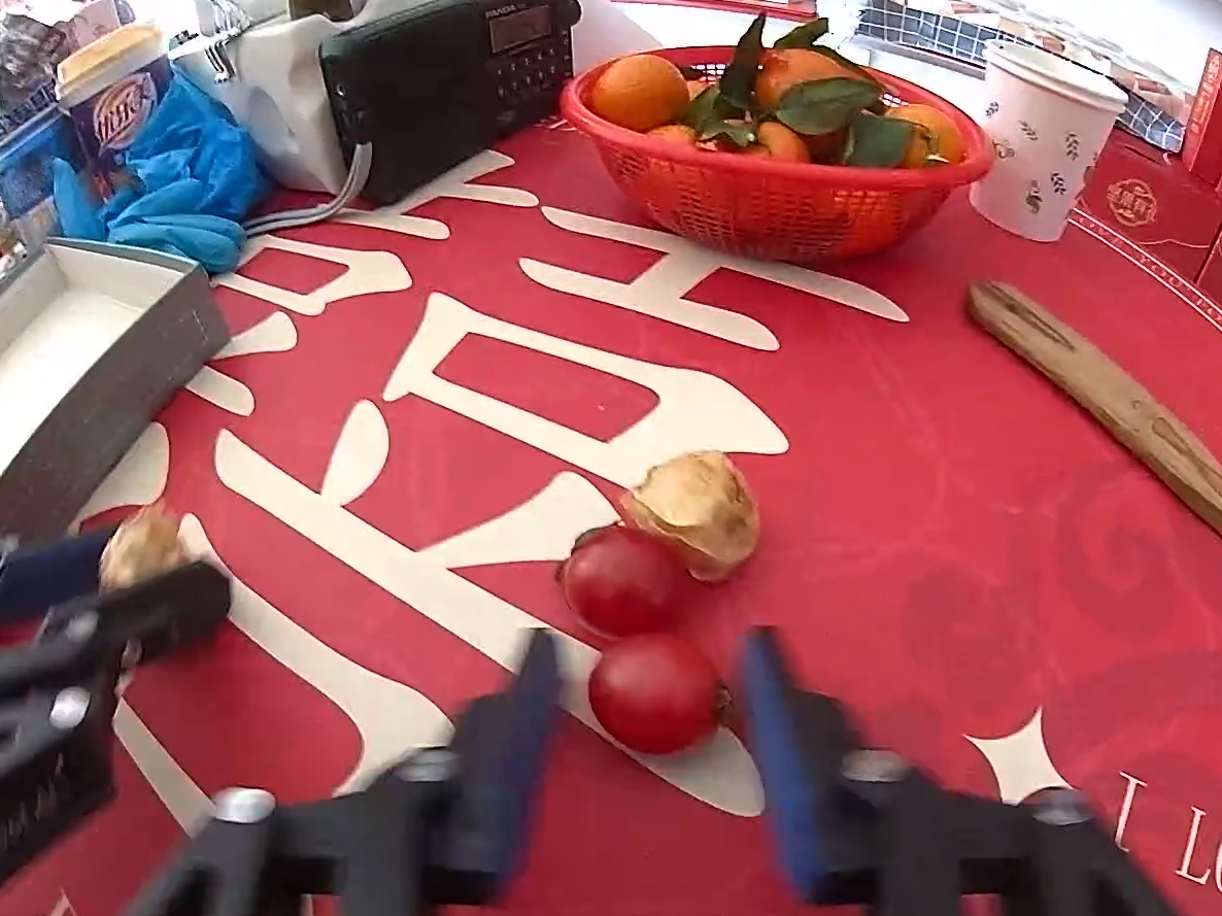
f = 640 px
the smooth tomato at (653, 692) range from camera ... 0.107 metres
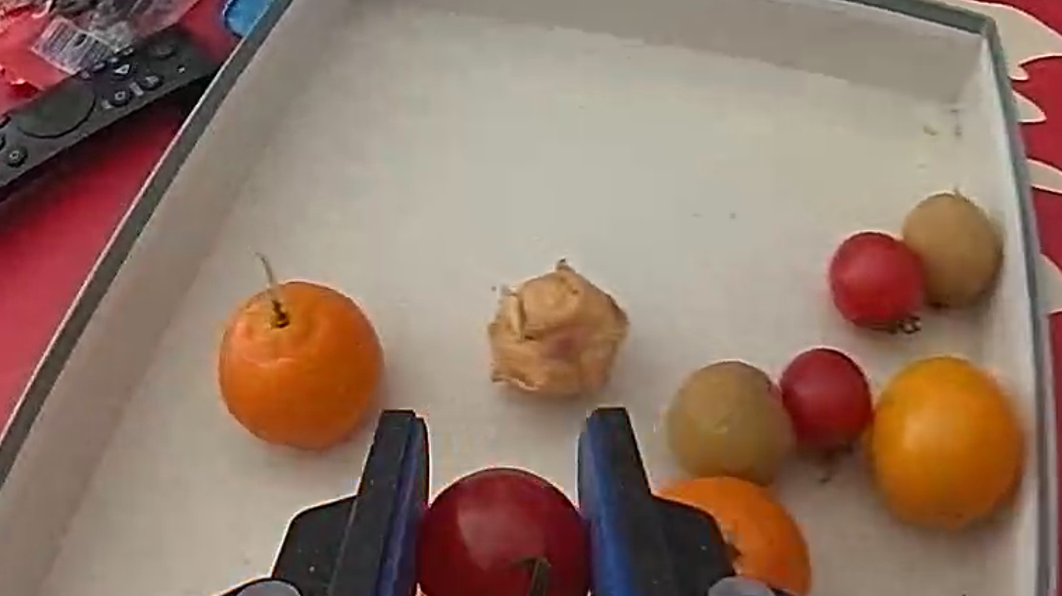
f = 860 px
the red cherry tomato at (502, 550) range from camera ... 0.102 metres
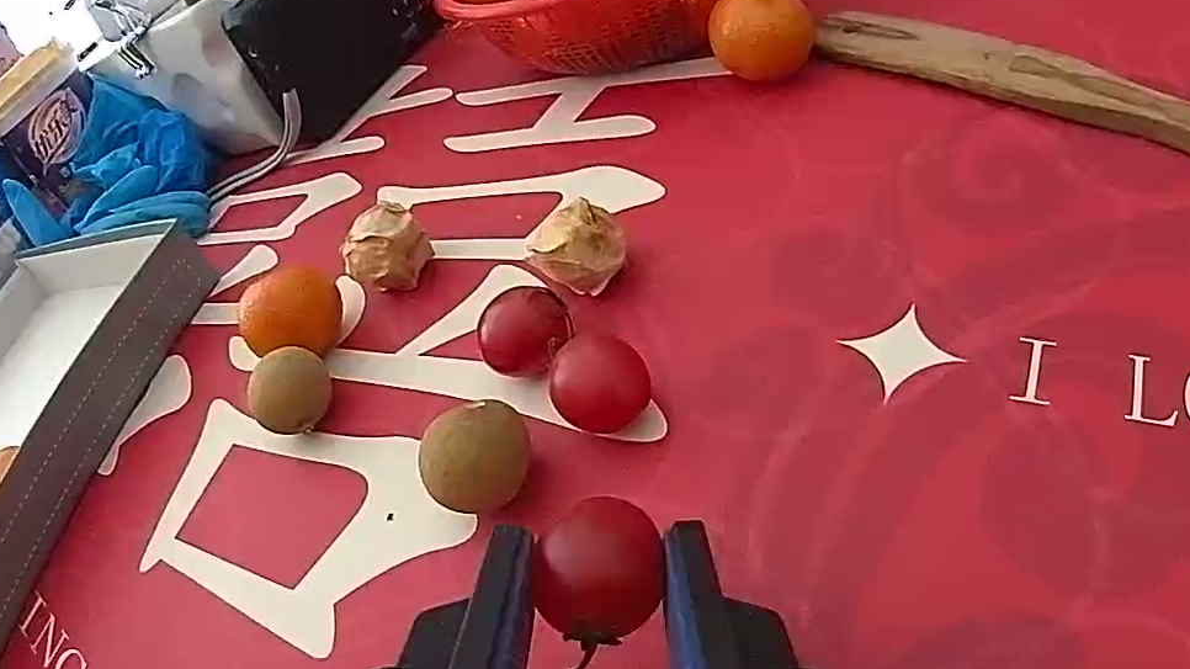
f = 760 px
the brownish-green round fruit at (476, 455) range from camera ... 0.164 metres
